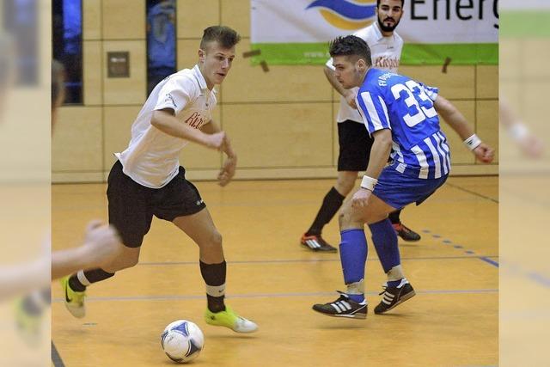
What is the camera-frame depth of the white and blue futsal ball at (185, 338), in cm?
800.0
